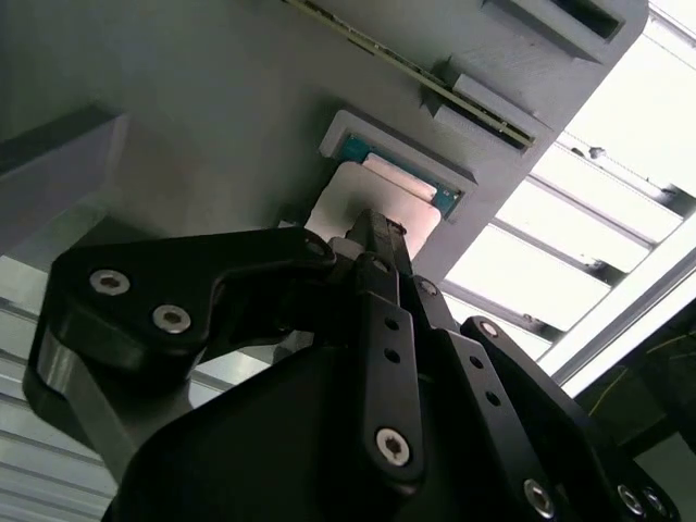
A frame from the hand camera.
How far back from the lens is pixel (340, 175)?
152 millimeters
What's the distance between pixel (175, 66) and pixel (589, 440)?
163 millimeters
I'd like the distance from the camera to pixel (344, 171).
151 millimeters
